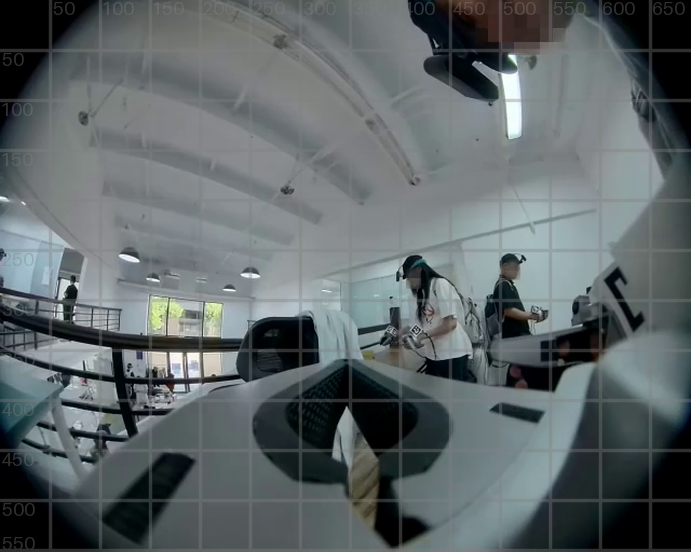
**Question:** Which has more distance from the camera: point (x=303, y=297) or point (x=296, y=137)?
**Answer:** point (x=303, y=297)

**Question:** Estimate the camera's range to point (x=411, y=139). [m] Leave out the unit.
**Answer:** 1.99

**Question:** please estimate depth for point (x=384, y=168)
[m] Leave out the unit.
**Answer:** 2.80

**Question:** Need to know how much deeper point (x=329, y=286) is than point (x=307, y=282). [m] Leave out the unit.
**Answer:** 1.05

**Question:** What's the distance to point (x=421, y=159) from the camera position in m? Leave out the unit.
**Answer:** 2.36

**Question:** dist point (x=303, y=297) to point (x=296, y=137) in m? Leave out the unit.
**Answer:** 4.29

